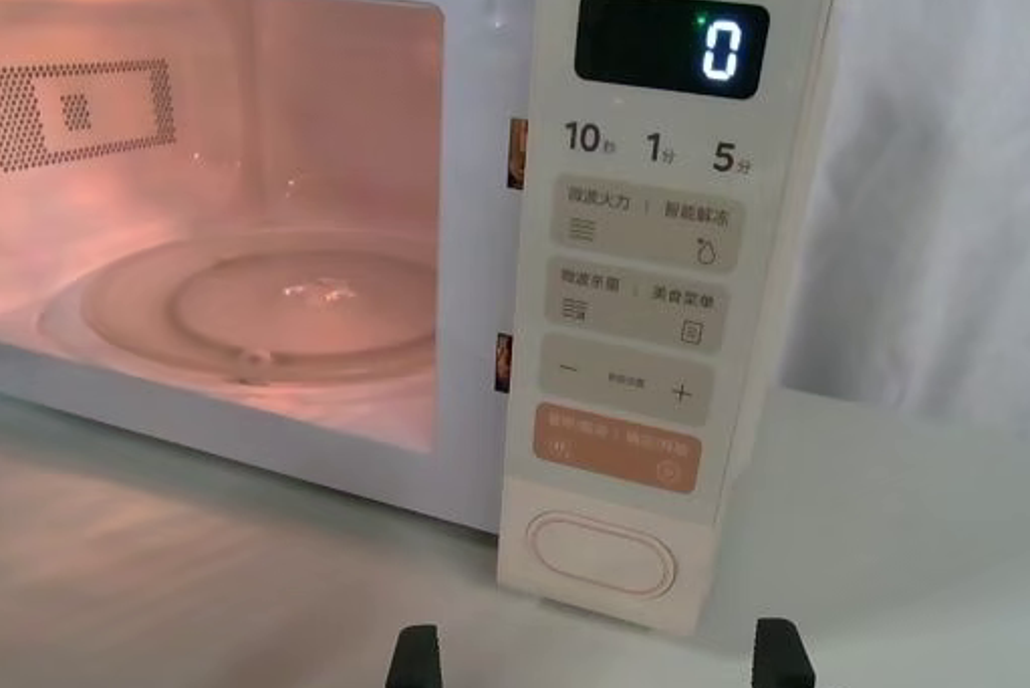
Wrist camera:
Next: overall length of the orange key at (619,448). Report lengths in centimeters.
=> roughly 5.8 cm
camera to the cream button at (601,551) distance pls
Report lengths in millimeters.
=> roughly 292 mm
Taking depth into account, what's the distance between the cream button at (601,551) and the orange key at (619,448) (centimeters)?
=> roughly 4.5 cm
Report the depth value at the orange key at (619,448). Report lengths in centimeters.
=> roughly 27.2 cm
